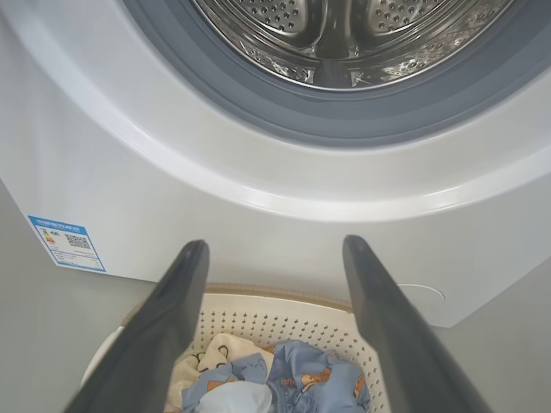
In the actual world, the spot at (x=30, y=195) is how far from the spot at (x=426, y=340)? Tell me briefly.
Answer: Just about 40.6 centimetres.
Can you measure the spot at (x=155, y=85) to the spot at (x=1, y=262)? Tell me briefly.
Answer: Somewhere around 39.8 centimetres.
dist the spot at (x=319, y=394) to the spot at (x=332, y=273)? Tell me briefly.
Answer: 12.7 centimetres
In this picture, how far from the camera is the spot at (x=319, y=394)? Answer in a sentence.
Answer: The spot at (x=319, y=394) sits about 36.4 centimetres away.
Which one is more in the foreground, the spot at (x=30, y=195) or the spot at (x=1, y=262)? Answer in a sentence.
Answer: The nearer one is the spot at (x=30, y=195).
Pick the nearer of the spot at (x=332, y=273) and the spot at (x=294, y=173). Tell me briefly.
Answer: The spot at (x=294, y=173).
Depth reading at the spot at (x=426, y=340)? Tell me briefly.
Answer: About 7.5 centimetres.
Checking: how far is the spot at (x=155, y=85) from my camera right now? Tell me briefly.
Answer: Approximately 26.1 centimetres.
